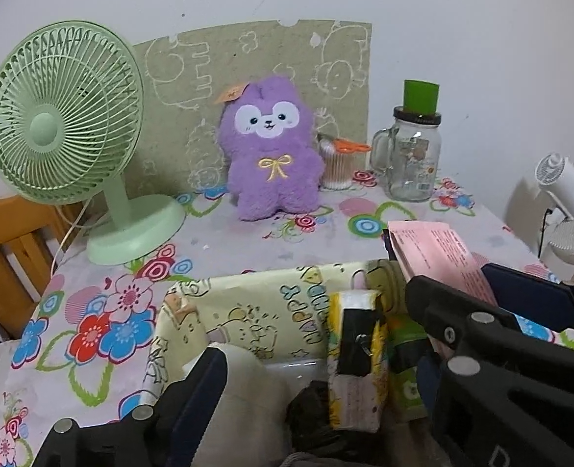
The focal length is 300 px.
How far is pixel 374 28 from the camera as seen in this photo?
41.5 centimetres

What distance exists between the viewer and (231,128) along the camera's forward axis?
410mm

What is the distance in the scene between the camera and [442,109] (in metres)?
0.506

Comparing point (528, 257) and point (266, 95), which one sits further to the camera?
point (266, 95)

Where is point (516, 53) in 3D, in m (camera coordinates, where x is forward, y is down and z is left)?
(0.429, -0.425, -0.477)

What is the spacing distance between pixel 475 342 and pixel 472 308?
21mm

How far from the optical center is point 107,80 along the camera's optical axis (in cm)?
23.3

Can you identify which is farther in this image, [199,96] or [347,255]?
[199,96]

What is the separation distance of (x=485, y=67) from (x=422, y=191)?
35.0 centimetres

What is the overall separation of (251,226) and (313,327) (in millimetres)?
240

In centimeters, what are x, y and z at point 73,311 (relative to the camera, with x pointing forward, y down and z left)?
(29.8, 8.4, 27.0)

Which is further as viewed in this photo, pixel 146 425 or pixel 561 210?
pixel 561 210

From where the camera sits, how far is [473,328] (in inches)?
2.49

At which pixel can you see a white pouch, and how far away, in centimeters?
[243,416], 13.9 centimeters

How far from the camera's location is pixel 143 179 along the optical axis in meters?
0.504

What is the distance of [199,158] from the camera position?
505mm

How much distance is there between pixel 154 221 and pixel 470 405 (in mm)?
435

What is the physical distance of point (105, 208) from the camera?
49.1 cm
